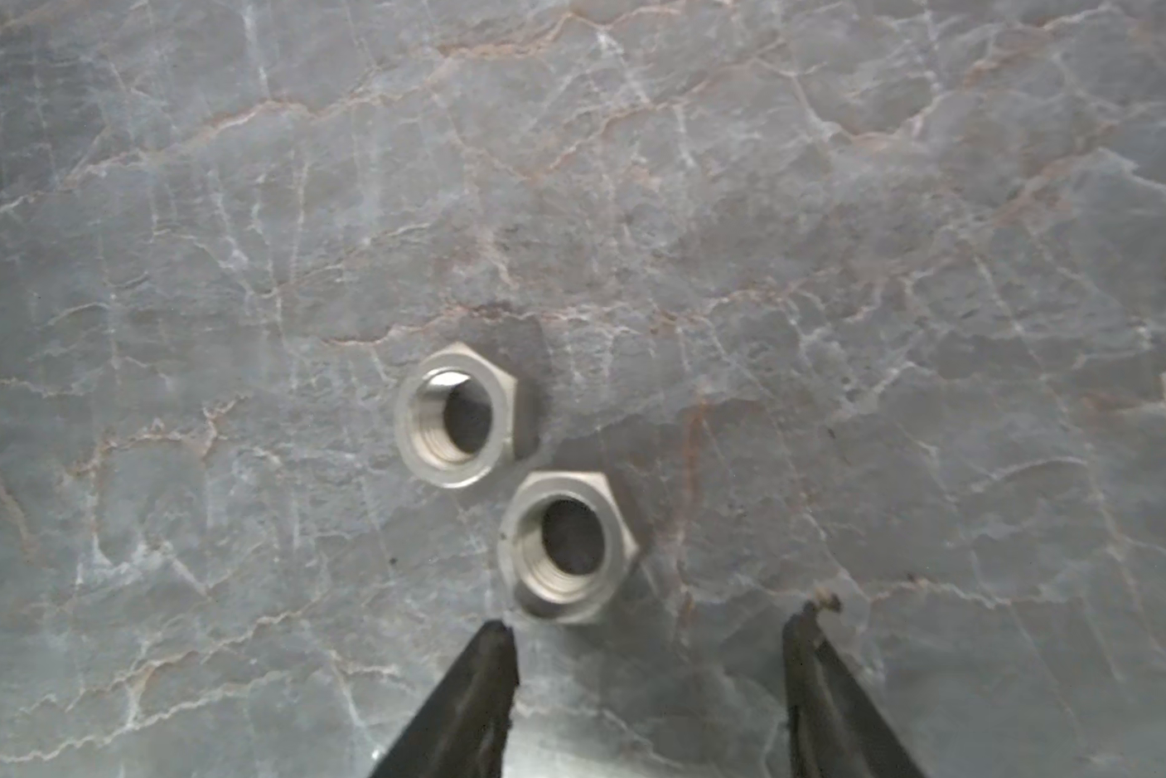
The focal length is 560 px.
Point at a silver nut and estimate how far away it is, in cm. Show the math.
Position in the image: (568, 537)
Opposite edges: (498, 547), (639, 547)
Size in pixels = 639 - 498 = 141 px
Actual size ≈ 2.6 cm
Depth = focal length × actual size / size in pixels = 560 × 2.6 / 141 = 10.3 cm
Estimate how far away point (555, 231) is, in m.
0.119
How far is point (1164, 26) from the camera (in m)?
0.099
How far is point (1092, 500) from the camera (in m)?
0.094
